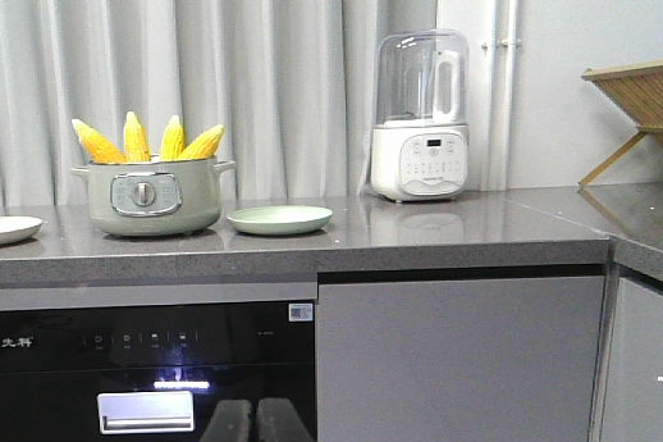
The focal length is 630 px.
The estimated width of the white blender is 0.21 m.
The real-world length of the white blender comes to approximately 0.36 m.
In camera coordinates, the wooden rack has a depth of 1.35 m.
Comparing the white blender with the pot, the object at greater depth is the white blender.
